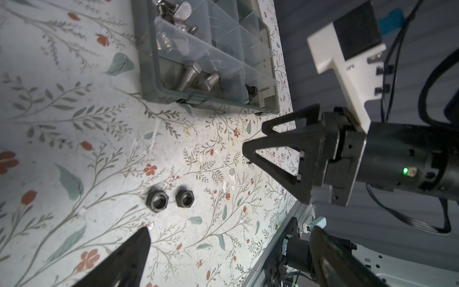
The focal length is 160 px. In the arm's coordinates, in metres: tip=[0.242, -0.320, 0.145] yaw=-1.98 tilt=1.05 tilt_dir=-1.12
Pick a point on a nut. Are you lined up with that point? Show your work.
Nut: pixel (156, 198)
Where the gripper would land if lowered straight down: (138, 214)
Offset right in the picture ≈ 0.014 m
Offset up in the picture ≈ 0.016 m
Picture right, in the arm's axes = (cos(yaw), sin(yaw)) = (cos(-1.98), sin(-1.98)) = (-0.398, -0.917)
Picture up, in the arm's axes = (-sin(yaw), cos(yaw)) = (0.917, -0.398)
Move = offset right × picture right + offset up × picture up = 0.014 × (-0.398, -0.917) + 0.016 × (0.917, -0.398) = (0.009, -0.019) m
New position = tip + move = (0.242, -0.320) + (0.009, -0.019) = (0.251, -0.339) m
Length of the move = √(0.009² + (-0.019)²) = 0.021 m
Lined up (within 0.02 m)? 0.021 ≥ 0.02, so no
